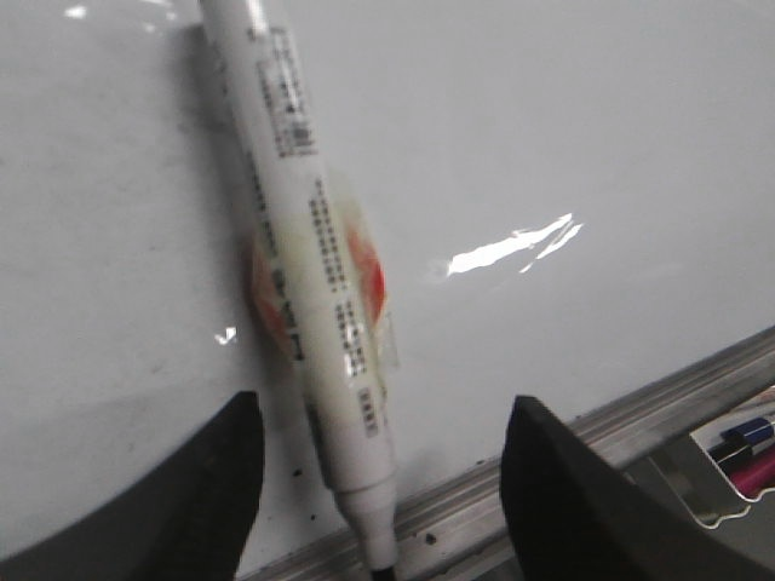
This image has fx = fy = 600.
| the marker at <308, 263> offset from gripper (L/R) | 1.4cm to the left |
